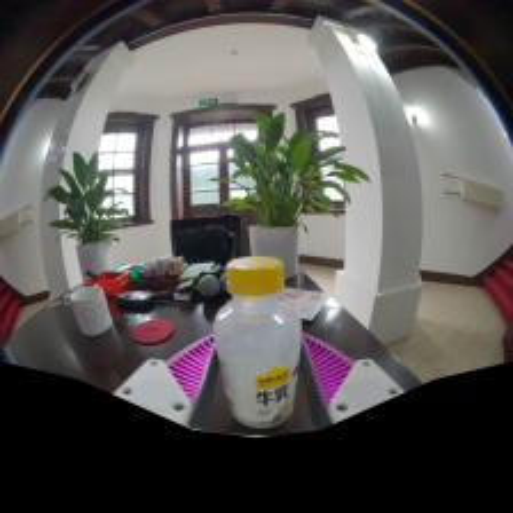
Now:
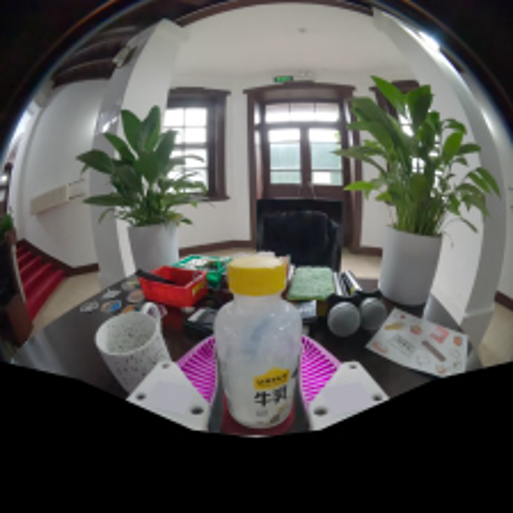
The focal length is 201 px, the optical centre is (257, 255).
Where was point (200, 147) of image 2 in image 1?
[128, 173]
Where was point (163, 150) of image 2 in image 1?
[101, 182]
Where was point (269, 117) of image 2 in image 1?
[192, 140]
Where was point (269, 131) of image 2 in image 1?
[191, 154]
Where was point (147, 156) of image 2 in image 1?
[89, 190]
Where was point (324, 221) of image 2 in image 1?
[221, 232]
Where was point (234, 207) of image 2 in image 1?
[158, 229]
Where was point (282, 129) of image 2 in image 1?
[204, 151]
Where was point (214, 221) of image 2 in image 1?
[140, 244]
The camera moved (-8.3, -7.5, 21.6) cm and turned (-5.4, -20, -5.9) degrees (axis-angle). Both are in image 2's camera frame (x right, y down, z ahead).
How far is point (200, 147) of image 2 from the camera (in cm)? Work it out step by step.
Match in image 1: (128, 173)
Lens distortion: too large to triangulate
Depth ≈ 304.3 cm
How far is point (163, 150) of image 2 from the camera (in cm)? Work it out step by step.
Match in image 1: (101, 182)
Lens distortion: too large to triangulate
Depth ≈ 43.6 cm
